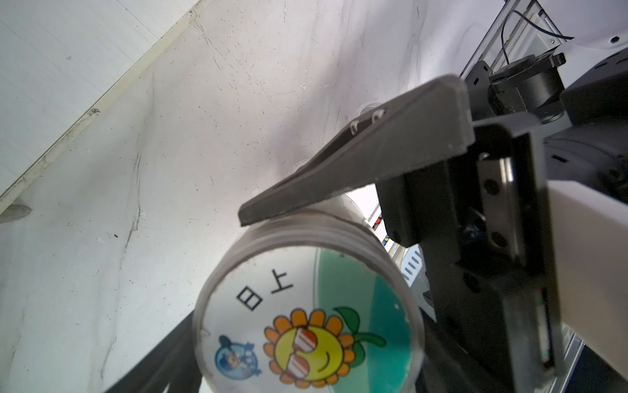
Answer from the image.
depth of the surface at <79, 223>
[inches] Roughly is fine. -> 11 inches
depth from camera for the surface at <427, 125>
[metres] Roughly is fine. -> 0.07 metres
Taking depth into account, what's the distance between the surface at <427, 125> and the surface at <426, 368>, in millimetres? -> 80 millimetres
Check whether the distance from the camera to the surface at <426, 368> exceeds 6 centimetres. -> yes
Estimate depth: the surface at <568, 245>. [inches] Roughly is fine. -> 3 inches
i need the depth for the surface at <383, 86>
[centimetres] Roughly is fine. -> 38 centimetres
